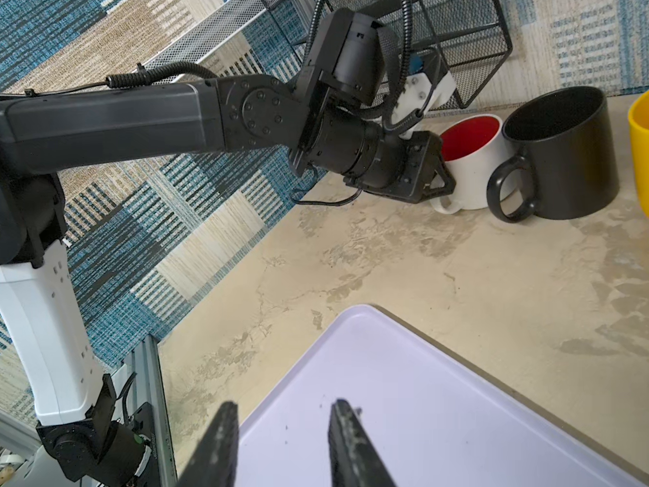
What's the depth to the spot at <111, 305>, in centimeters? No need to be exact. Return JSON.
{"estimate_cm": 66}

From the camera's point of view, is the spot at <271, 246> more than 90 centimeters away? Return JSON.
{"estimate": false}

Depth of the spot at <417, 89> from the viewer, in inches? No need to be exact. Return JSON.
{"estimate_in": 14}

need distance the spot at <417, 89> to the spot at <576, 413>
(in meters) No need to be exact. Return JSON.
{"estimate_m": 0.30}

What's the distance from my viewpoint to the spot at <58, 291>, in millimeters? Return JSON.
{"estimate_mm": 299}

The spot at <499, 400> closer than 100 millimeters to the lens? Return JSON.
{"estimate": false}

